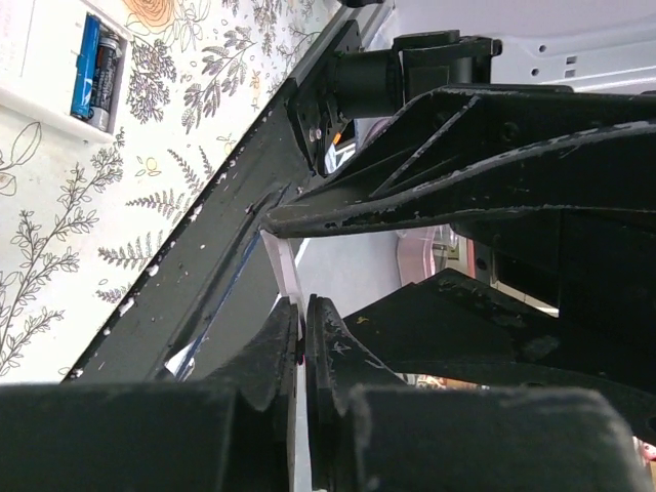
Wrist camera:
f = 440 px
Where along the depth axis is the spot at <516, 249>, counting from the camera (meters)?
0.160
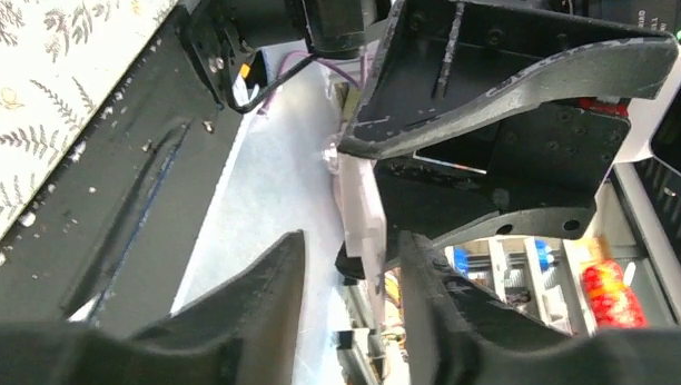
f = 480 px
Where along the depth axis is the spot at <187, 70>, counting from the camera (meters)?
0.377
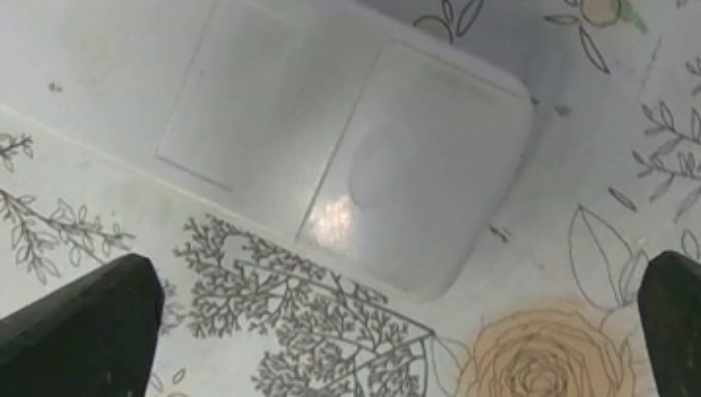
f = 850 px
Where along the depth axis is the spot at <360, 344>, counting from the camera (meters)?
0.206
